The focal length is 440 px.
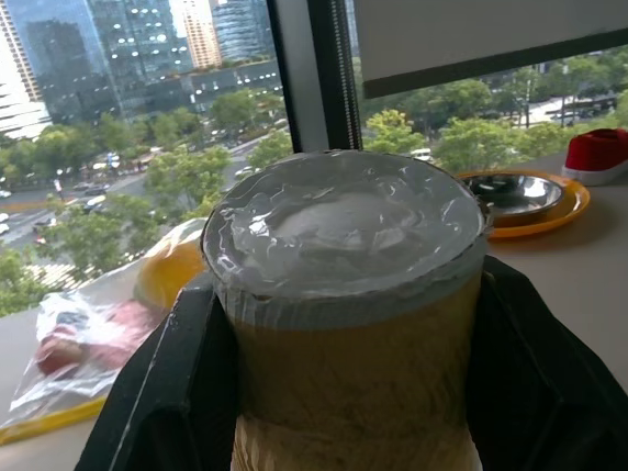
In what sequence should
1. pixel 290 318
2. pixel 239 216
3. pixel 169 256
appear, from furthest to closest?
pixel 169 256, pixel 239 216, pixel 290 318

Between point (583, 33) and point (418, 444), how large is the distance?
1.10 meters

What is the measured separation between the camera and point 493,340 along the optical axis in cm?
6.8

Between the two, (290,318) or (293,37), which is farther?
(293,37)

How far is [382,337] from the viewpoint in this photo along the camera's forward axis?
6.3 cm

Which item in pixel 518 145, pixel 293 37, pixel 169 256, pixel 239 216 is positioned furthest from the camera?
pixel 518 145

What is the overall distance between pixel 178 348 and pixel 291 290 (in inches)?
0.76

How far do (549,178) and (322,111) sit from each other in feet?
1.24

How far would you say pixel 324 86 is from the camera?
738 millimetres

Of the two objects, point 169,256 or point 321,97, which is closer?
point 169,256

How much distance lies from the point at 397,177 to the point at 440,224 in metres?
0.02

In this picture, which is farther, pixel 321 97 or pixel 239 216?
pixel 321 97

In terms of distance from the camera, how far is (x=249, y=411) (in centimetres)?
7.6

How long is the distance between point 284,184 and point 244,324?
34 millimetres

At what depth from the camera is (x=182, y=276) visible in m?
0.37

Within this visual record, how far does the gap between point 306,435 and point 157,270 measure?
0.32 m

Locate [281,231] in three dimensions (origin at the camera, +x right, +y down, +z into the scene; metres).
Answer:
(-0.006, -0.001, 0.077)

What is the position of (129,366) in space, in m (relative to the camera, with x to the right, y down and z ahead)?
(-0.028, 0.020, 0.065)

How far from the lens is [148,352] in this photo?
0.215 feet

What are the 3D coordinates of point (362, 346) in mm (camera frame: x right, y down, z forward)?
(7, 16, 63)

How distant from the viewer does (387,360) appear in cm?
6.4

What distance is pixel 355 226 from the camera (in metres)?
0.08

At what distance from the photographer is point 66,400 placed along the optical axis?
1.094 feet
